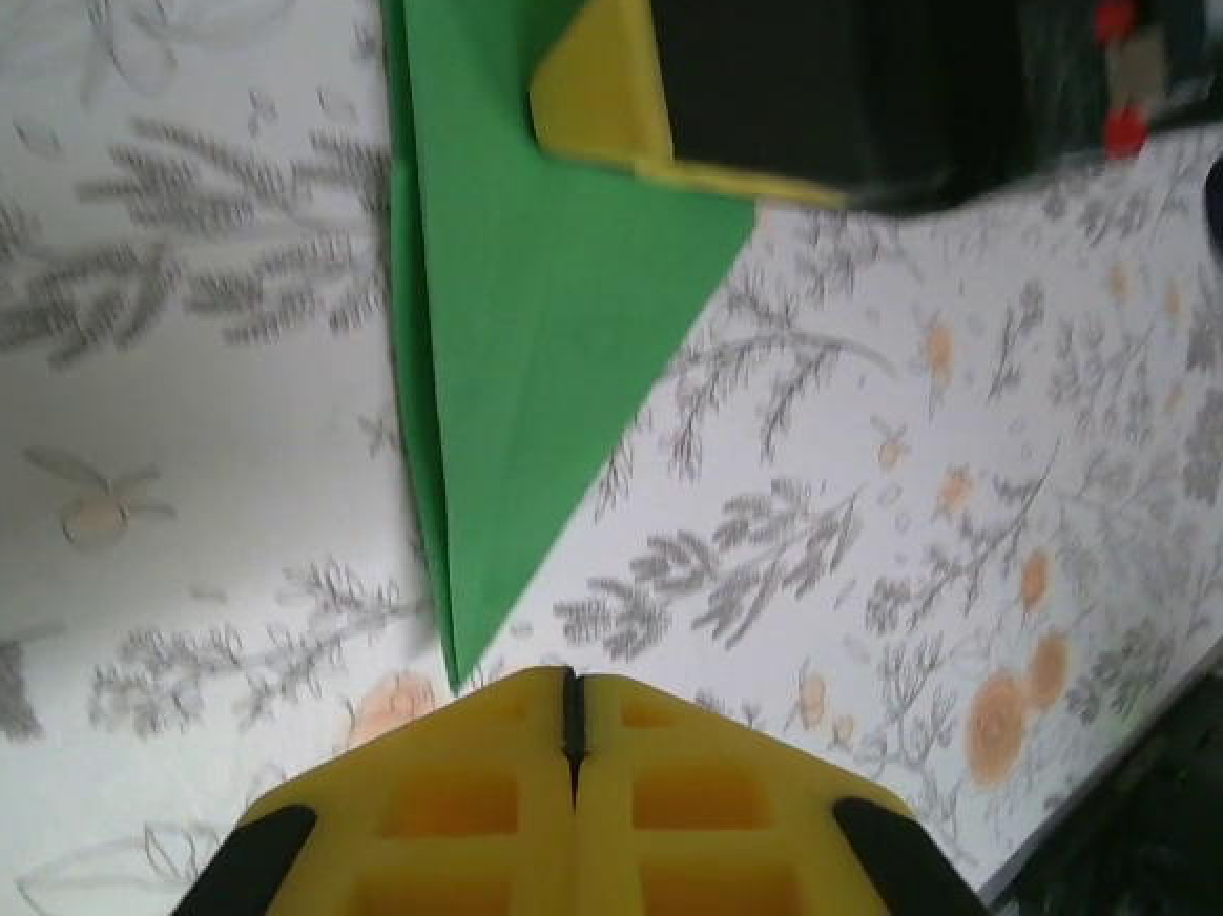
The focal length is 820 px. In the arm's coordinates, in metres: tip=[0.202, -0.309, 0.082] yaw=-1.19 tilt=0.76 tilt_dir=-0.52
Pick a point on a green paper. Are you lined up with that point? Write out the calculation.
Green paper: at (553, 280)
Going straight down, the gripper lands at: (347, 601)
Gap right in the image ≈ 0.045 m
Gap up in the image ≈ 0.062 m
Image right, in the arm's axes = (cos(yaw), sin(yaw)) = (cos(-1.19), sin(-1.19)) = (0.372, -0.928)
Image up, in the arm's axes = (-sin(yaw), cos(yaw)) = (0.928, 0.372)
Move = gap right × image right + gap up × image up = 0.045 × (0.372, -0.928) + 0.062 × (0.928, 0.372) = (0.074, -0.019) m
Target = tip + move = (0.202, -0.309) + (0.074, -0.019) = (0.276, -0.328) m
Distance to move = √(0.074² + (-0.019)²) = 0.076 m
Lined up (within 0.02 m)? 0.076 ≥ 0.02, so no
